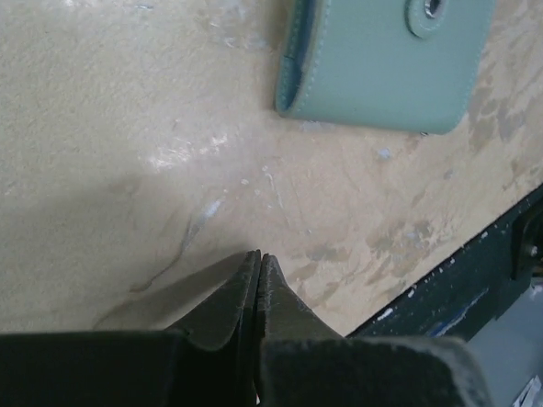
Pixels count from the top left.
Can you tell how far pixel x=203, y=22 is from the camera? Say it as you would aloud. eleven centimetres
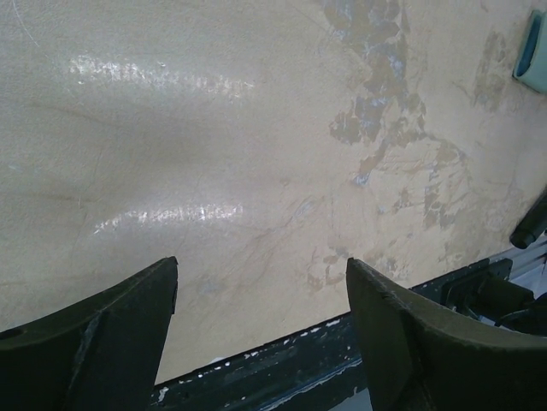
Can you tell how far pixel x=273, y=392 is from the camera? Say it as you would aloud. thirty centimetres
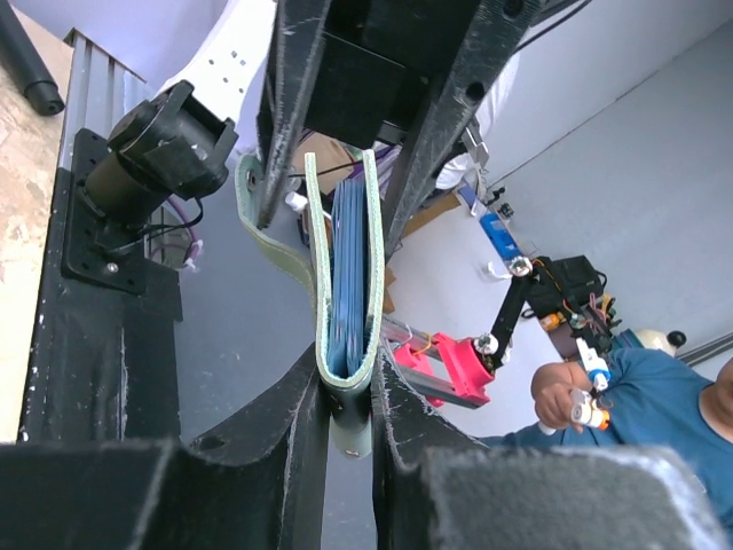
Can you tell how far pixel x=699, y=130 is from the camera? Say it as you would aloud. two hundred sixty-two centimetres
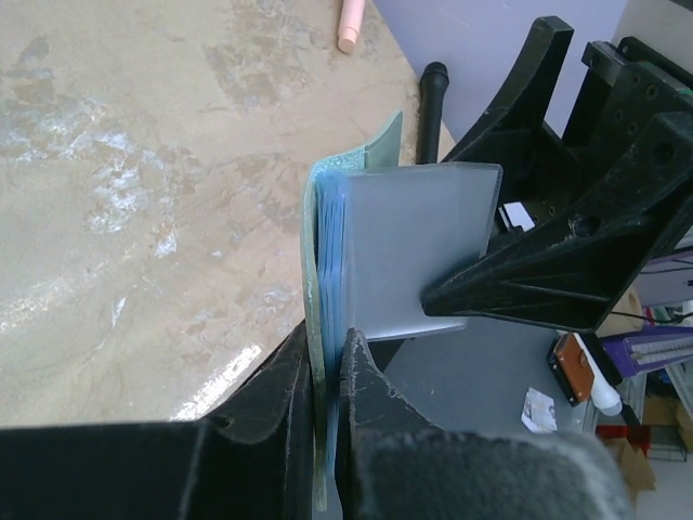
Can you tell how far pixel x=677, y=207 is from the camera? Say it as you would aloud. fourteen centimetres
